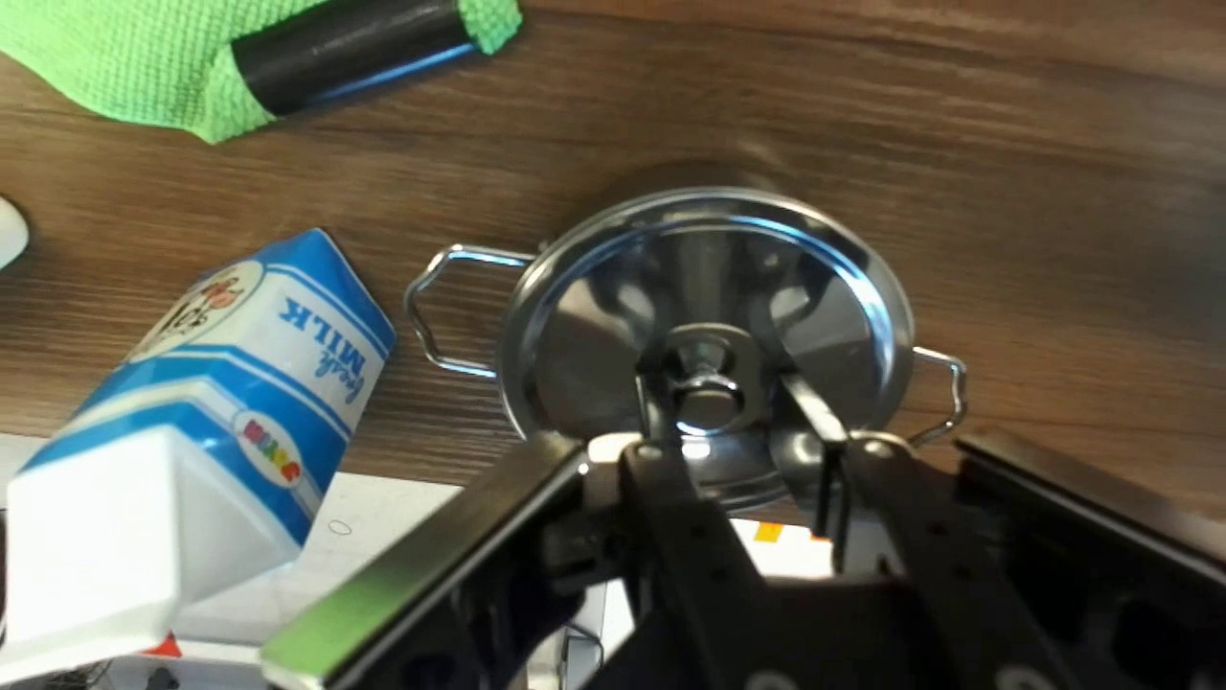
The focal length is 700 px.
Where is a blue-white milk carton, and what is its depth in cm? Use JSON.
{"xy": [260, 383], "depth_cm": 14.8}
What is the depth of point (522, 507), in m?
0.106
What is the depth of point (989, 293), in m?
0.204
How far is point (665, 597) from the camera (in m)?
0.093
